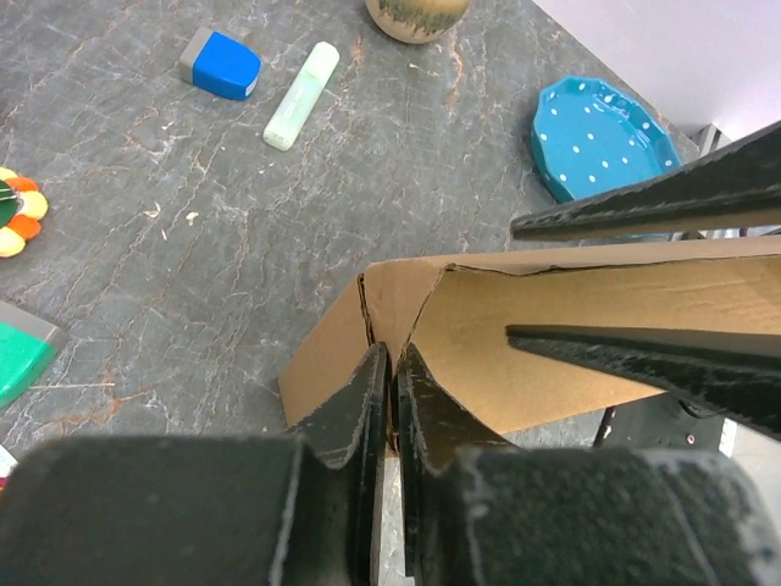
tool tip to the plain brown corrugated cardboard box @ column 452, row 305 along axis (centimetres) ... 3
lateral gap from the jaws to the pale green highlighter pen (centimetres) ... left: 9
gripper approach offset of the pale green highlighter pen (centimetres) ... 26
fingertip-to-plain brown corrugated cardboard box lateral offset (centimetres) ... right: 2
